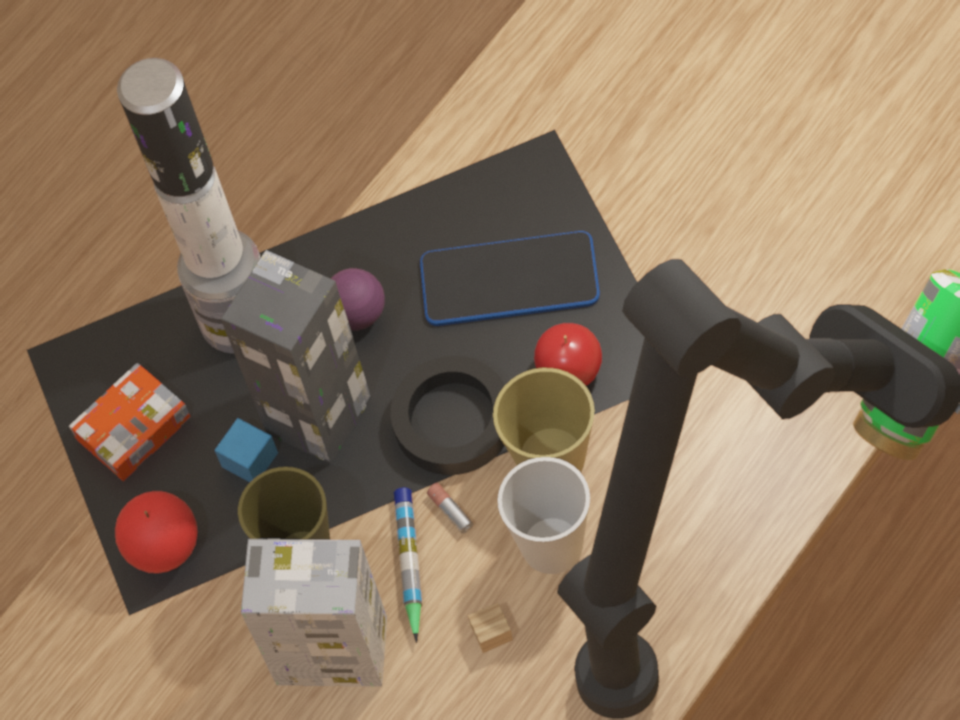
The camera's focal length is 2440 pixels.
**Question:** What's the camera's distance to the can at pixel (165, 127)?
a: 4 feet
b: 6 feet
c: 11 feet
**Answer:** b

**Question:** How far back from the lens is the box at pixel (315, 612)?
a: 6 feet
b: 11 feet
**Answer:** a

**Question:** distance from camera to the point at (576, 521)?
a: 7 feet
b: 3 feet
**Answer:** a

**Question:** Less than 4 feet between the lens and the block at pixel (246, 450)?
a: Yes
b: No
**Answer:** b

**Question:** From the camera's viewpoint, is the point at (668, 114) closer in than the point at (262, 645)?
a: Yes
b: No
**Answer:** b

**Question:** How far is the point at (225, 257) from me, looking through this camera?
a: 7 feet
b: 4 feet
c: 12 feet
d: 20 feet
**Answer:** a

